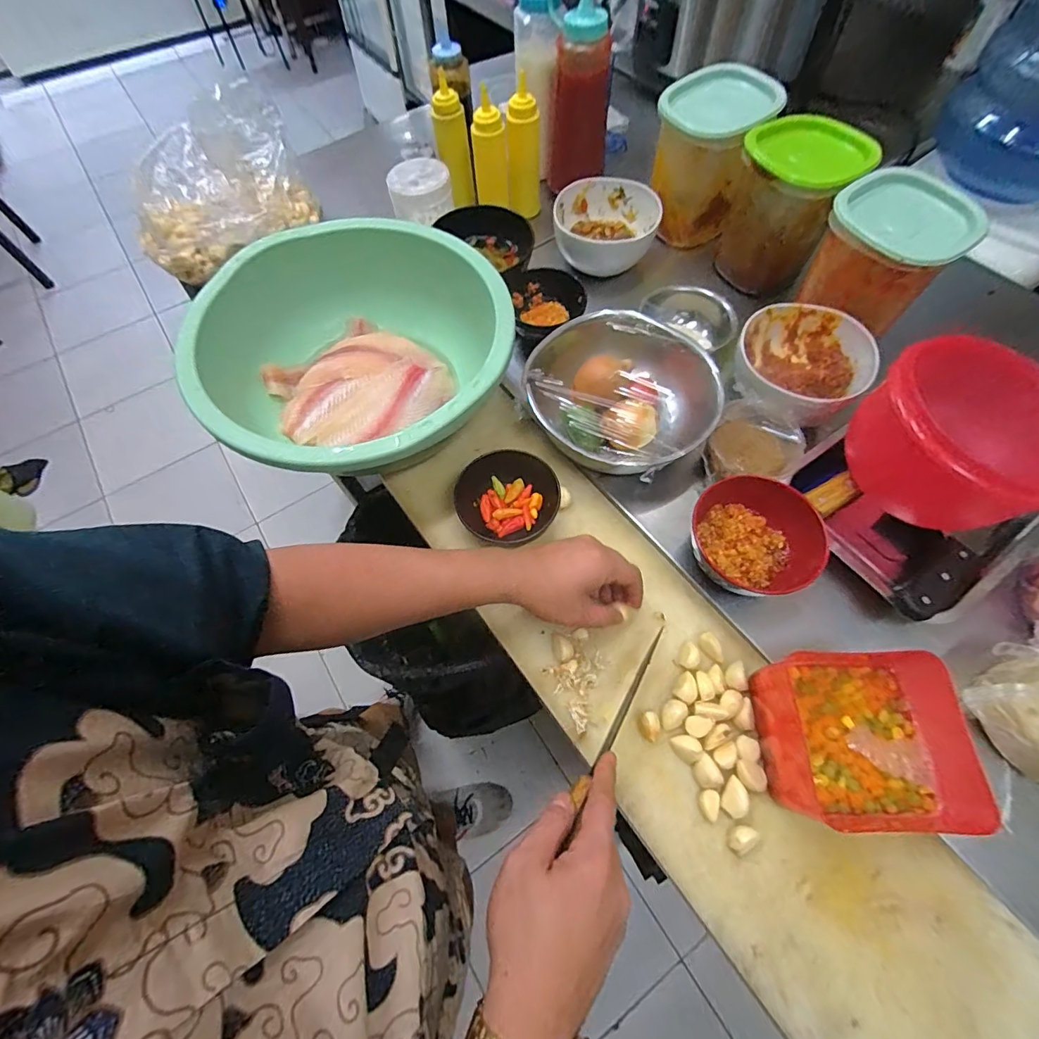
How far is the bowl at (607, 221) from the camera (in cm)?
69.8
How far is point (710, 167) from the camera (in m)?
0.606
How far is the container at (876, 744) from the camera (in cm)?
39.3
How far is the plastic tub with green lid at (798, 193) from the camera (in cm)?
62.7
